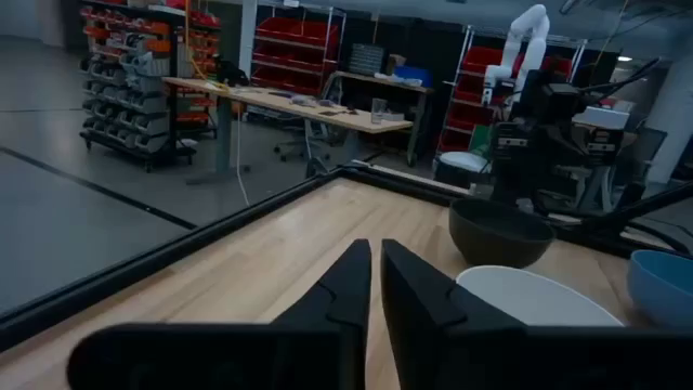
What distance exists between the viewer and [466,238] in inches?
20.16

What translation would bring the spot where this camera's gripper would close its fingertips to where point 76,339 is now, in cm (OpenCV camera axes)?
(-23.5, 9.7, 17.6)

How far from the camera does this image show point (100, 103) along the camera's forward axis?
10.250 ft

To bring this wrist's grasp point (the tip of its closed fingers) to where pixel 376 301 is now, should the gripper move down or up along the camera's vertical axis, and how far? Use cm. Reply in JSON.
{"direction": "down", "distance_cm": 10.0}

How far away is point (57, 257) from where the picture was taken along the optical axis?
1.698 meters

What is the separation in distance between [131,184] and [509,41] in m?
2.834

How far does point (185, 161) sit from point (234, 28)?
2450 millimetres

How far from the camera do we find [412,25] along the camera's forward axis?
14.351 ft

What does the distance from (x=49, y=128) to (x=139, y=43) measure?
166.9 cm

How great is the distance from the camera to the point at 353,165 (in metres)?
0.917

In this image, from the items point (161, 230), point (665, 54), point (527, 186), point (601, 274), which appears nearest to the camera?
point (601, 274)

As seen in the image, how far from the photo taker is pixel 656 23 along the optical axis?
4.093 m

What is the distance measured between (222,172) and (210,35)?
4.235ft

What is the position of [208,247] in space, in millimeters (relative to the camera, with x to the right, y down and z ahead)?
(-183, 64, 455)

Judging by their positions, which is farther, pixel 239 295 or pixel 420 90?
pixel 420 90

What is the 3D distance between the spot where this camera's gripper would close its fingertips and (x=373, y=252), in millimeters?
415

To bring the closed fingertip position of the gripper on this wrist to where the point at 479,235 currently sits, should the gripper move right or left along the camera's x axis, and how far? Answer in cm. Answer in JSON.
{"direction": "right", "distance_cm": 17.3}

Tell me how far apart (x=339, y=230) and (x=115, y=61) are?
3344 mm

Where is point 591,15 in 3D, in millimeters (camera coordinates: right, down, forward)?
(2952, -2219, 4211)

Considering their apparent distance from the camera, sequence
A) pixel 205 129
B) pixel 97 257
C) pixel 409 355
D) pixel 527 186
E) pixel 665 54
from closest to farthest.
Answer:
pixel 409 355
pixel 527 186
pixel 97 257
pixel 205 129
pixel 665 54

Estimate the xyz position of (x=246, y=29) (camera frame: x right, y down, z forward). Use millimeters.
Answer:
(-1406, -2311, 4779)

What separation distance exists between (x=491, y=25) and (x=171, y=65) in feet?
12.067

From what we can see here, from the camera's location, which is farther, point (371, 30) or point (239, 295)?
point (371, 30)

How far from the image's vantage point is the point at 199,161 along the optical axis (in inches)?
132.25

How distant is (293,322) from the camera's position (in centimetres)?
5.9

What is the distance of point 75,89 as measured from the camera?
4.433 metres

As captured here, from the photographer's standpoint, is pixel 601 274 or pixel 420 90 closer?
pixel 601 274
